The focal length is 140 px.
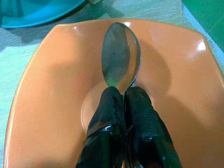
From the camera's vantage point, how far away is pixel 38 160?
0.118 meters

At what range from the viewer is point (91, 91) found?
0.174 meters

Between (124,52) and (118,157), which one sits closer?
(118,157)

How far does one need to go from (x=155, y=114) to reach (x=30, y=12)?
0.854 feet

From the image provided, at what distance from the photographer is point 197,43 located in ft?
0.478

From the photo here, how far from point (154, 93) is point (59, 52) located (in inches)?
4.35

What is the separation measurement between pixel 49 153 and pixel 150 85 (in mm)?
120

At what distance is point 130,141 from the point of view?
65 millimetres

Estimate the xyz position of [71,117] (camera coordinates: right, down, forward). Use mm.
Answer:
(-44, 38, 157)

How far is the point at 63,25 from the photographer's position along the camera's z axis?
14.1 centimetres

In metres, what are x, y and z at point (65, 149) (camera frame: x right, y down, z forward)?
(-0.044, 0.065, 0.138)

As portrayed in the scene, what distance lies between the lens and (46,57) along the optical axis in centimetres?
13.9

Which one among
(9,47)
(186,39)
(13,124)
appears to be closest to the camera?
(13,124)

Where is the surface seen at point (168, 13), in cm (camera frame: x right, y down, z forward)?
(9.4, -11.4, 23.5)

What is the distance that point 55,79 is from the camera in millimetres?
146

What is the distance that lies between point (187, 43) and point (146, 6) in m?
0.131

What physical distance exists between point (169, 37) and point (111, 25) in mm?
62

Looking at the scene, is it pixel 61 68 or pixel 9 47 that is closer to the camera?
pixel 61 68

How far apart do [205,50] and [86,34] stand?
12.1 cm

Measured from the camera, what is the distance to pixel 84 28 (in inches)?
5.56

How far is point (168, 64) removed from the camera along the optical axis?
150 millimetres

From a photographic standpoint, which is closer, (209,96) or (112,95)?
(112,95)

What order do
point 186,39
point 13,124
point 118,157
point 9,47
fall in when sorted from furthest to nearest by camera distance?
point 9,47
point 186,39
point 13,124
point 118,157
